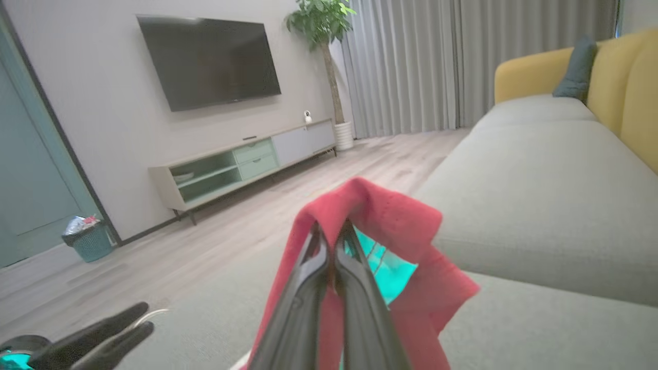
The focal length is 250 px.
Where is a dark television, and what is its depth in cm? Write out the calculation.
Location: (211, 55)
Edge pixels: (202, 18), (217, 104)
Size in pixels = sqrt((217 - 202)^2 + (104 - 18)^2) = 87 px
True size: about 75.0 cm
Depth = focal length * true size / size in pixels = 250 * 75.0 / 87 = 215.5 cm
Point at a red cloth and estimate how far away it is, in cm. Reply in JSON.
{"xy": [394, 219], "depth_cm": 9.2}
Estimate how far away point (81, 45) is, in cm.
166.9
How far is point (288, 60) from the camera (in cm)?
305.4
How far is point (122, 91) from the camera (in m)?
1.88
